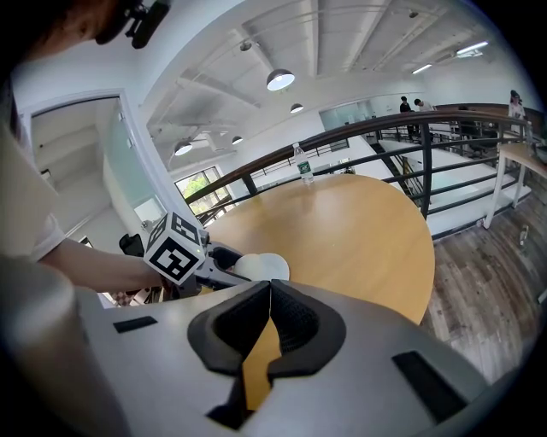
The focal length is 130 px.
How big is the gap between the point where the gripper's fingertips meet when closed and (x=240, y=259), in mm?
174

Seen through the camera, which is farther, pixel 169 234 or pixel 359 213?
pixel 359 213

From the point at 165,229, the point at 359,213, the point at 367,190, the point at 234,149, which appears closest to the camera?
the point at 165,229

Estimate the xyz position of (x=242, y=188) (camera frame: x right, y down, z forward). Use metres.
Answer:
(-1.527, -1.306, 6.140)

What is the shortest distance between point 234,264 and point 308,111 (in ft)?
21.764

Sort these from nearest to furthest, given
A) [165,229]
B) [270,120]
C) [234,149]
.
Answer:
[165,229] < [270,120] < [234,149]

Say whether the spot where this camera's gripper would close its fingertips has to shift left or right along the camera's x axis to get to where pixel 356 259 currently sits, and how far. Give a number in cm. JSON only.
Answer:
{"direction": "right", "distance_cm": 16.6}

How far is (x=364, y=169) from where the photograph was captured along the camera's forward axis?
9.985 ft

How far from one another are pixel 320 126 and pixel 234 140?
152.64 inches

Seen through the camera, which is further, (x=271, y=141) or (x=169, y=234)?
(x=271, y=141)

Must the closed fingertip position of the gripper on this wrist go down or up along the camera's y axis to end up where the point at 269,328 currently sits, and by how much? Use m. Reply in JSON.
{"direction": "down", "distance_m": 0.133}

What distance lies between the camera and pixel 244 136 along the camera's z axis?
18.445 feet

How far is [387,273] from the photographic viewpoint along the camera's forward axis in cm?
16.3

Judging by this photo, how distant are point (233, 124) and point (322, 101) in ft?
13.540

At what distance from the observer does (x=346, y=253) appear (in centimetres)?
24.0

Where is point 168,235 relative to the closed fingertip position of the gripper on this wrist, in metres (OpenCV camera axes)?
(-0.125, -0.028, 0.029)

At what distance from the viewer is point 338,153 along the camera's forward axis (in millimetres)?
4860

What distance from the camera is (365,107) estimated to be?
164.77 inches

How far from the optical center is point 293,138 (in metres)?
5.427

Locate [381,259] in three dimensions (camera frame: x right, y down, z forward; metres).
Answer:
(0.198, 0.081, 0.190)

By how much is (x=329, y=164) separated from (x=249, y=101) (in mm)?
4174

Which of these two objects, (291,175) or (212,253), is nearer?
(212,253)

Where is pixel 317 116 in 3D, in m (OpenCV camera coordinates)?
(1.943, -4.367, 4.755)

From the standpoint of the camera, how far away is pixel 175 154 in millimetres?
2688

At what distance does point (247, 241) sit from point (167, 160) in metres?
4.924

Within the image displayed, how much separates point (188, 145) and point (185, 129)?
5.158ft

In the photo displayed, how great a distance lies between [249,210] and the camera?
2.373ft
